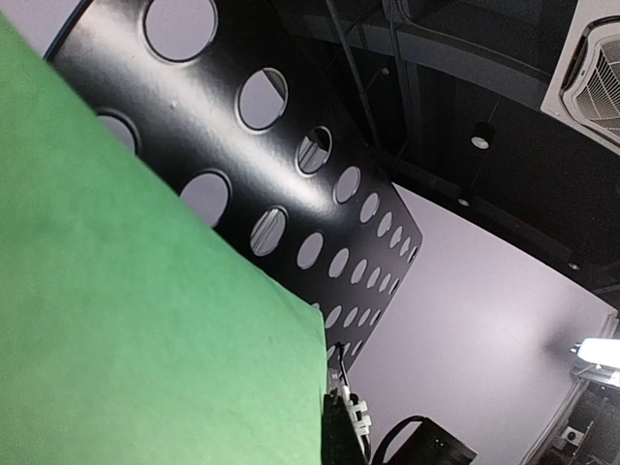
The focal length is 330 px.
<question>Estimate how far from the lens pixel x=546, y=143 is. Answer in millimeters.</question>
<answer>2065 millimeters.</answer>
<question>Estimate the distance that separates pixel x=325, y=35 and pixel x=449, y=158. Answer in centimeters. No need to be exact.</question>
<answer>184 centimeters.</answer>
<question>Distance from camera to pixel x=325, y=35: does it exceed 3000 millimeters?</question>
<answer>No.</answer>
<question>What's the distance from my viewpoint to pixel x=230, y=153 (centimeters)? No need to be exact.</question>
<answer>11 centimeters.</answer>
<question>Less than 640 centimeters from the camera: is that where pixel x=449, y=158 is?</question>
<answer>Yes.</answer>
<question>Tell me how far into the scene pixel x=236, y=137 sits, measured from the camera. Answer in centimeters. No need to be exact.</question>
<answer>11 centimeters.</answer>
